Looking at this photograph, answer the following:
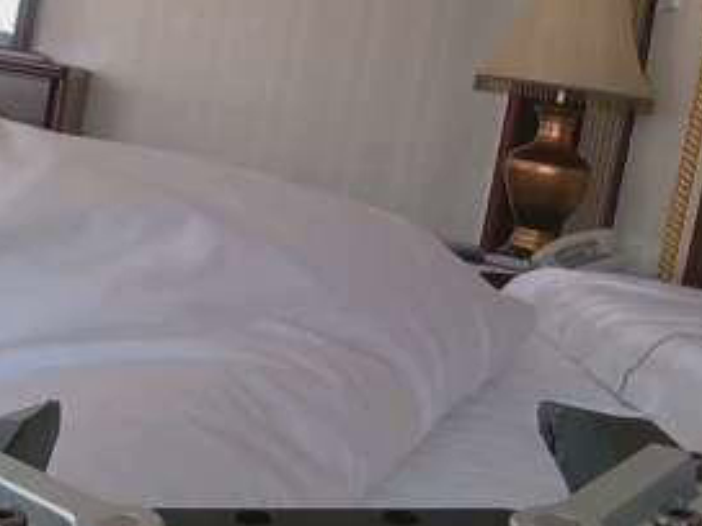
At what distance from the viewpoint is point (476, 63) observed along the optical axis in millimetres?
3764

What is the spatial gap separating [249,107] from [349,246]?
297.4 cm

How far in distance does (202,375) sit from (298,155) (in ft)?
10.392

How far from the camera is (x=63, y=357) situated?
1.840 ft

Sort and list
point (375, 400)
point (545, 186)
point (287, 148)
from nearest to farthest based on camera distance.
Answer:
point (375, 400) → point (545, 186) → point (287, 148)

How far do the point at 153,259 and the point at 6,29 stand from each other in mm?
3191

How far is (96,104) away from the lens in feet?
11.838

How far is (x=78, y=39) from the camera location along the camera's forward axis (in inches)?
140.22

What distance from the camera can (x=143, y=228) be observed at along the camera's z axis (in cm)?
62.1

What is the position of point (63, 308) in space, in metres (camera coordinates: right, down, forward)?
(-0.166, 0.026, 0.570)

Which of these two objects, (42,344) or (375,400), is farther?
(375,400)

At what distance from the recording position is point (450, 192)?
150.65 inches

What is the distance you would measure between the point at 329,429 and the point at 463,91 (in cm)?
320.0

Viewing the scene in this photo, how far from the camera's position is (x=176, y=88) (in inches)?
143.17

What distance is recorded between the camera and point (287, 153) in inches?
146.85

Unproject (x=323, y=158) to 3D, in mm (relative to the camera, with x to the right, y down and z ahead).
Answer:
(-108, -392, 3748)

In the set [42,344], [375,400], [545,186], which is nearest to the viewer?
[42,344]

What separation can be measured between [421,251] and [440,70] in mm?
2915

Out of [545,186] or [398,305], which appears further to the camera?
[545,186]

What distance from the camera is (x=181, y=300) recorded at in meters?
0.627

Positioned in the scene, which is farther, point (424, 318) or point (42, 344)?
point (424, 318)

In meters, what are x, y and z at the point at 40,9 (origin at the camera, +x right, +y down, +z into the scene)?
(-1.131, -0.924, 3.525)

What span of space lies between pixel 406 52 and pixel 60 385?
3309 mm
